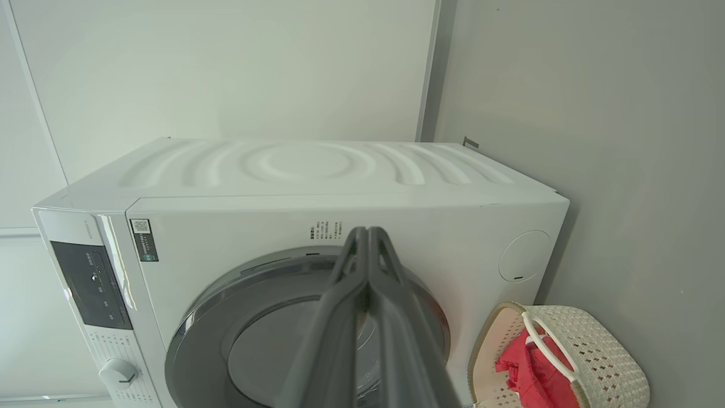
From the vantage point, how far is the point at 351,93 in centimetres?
93.4

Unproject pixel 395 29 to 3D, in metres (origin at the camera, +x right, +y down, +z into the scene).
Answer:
(0.091, -0.482, 0.893)

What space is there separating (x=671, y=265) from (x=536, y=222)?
0.167 m

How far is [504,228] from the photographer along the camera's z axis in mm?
467

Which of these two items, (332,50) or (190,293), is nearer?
(190,293)

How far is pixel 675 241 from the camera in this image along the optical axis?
1.216 ft

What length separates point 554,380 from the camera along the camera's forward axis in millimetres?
426

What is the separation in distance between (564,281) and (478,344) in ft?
0.619

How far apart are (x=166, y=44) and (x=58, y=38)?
0.860 ft

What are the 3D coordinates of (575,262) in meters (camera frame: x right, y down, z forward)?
(0.363, 0.099, 0.517)

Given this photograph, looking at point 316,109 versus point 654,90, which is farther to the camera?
point 316,109

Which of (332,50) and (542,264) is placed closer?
(542,264)

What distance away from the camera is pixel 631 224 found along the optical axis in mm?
431

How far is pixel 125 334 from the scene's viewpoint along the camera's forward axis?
0.413 metres

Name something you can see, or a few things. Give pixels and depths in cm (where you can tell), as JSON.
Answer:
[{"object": "door", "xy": [206, 334]}, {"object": "basket", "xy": [608, 353], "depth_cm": 38.9}]

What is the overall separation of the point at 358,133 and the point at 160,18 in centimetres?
58.3

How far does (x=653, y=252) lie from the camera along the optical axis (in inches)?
15.53

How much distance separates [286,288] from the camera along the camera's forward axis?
1.394 feet
